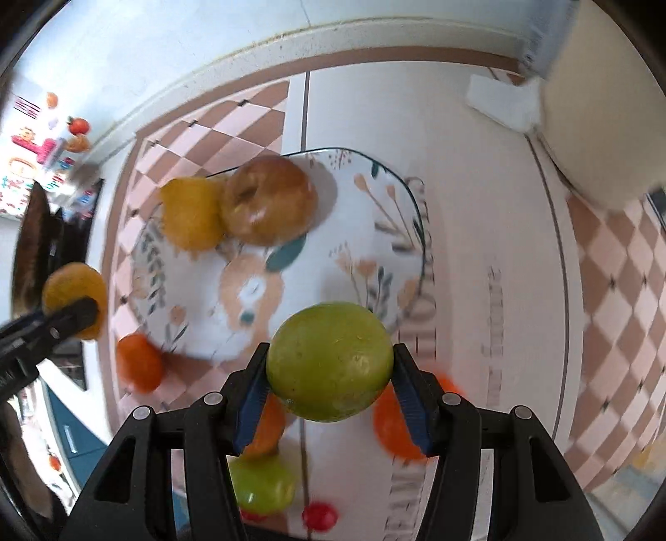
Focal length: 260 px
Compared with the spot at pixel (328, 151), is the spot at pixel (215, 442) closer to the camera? yes
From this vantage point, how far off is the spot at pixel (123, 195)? 11.2 in
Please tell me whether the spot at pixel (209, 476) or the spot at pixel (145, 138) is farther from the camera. the spot at pixel (145, 138)
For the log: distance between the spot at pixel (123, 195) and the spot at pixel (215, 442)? 16.3 in
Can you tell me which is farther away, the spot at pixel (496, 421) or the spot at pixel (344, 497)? the spot at pixel (344, 497)
